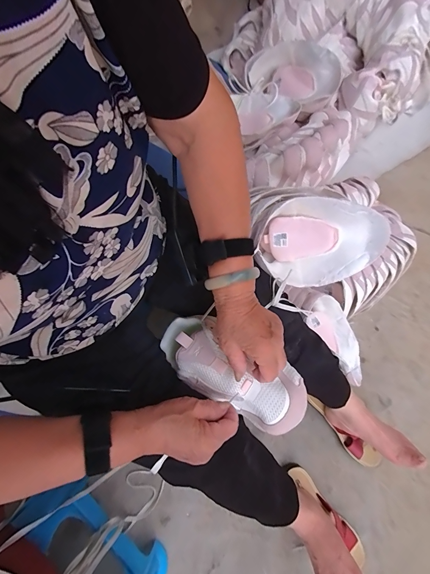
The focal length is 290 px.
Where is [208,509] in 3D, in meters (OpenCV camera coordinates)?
(-0.016, 0.503, 0.648)

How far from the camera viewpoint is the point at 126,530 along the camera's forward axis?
599 millimetres

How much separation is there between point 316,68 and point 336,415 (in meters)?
0.777

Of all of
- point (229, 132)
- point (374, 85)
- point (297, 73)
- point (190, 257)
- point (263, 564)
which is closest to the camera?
point (229, 132)

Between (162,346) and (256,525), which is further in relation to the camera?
(256,525)

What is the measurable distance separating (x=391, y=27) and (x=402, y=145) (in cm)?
33.8

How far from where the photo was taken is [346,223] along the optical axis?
0.462m

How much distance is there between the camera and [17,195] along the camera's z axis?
0.622ft

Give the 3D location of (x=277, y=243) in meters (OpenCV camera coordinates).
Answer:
(0.112, -0.078, 0.515)

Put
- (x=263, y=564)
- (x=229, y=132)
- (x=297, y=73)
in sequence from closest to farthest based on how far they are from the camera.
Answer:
(x=229, y=132)
(x=263, y=564)
(x=297, y=73)

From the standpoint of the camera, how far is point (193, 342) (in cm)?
40.0

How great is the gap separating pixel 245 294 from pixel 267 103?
1.925ft

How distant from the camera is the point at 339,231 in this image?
0.475 meters

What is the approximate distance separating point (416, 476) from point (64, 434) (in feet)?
2.671

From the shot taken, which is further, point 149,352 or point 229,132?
point 149,352

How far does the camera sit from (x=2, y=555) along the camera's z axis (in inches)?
14.52

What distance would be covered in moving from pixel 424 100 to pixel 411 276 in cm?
64.0

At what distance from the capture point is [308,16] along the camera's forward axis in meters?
0.827

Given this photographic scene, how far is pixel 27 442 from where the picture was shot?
0.259 m

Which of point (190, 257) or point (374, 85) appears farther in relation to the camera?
point (374, 85)

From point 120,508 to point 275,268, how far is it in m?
0.622

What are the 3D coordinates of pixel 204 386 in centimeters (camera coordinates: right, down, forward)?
(-1.4, 13.7, 39.1)

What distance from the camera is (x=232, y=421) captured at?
325 millimetres
